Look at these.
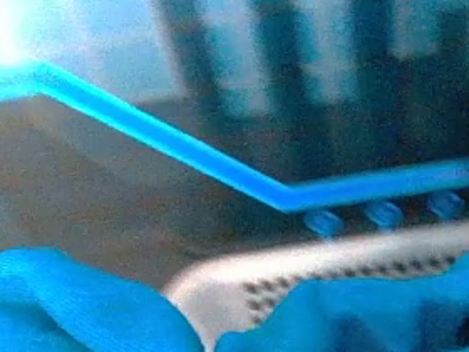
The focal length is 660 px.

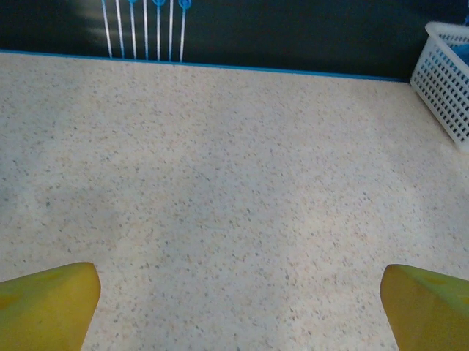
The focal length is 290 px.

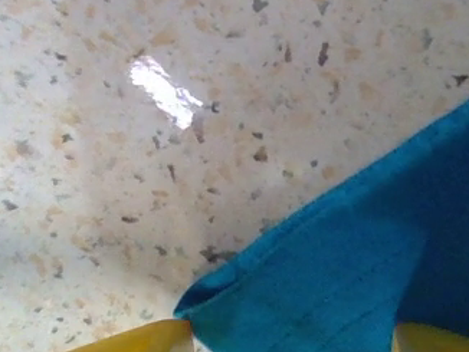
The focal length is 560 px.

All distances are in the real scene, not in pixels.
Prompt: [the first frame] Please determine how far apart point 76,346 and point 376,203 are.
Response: about 30.8 centimeters

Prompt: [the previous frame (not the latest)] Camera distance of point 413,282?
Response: about 7.7 centimeters

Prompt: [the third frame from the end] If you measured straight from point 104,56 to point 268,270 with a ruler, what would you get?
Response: about 16.4 centimeters

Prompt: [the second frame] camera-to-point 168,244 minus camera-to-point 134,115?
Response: about -8.7 centimeters

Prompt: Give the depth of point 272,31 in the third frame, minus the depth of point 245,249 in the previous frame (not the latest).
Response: -22.6 centimeters

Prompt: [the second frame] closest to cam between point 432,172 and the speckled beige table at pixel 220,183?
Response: the speckled beige table at pixel 220,183

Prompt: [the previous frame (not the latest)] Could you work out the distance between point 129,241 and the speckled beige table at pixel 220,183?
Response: about 12.2 centimeters

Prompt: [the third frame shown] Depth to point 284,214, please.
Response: about 9.0 centimeters

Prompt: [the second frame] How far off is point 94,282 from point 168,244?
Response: about 20.3 centimeters

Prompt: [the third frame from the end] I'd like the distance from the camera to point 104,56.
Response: about 32.7 centimeters

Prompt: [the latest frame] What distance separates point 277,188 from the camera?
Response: about 8.9 centimeters

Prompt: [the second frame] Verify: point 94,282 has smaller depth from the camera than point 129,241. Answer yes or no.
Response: yes

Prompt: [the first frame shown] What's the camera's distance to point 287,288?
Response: about 41.2 centimeters

